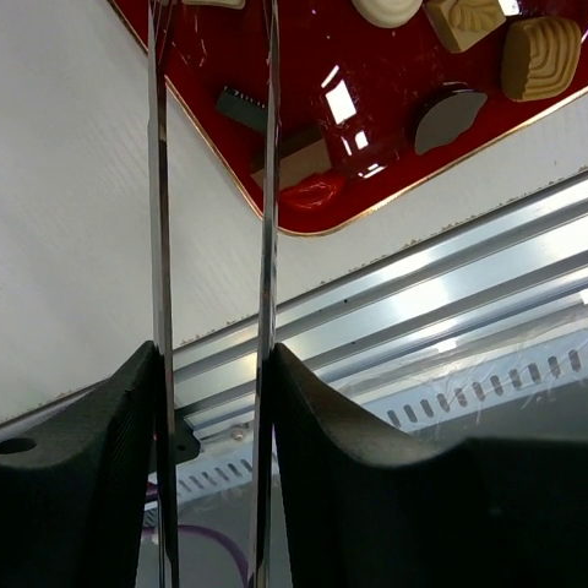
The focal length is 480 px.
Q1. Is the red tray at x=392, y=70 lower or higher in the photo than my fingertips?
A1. higher

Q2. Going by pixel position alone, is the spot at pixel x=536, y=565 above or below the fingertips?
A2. below

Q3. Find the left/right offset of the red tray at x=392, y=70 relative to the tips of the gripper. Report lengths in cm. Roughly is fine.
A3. right by 8 centimeters

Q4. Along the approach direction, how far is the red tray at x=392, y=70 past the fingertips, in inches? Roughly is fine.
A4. 5 inches

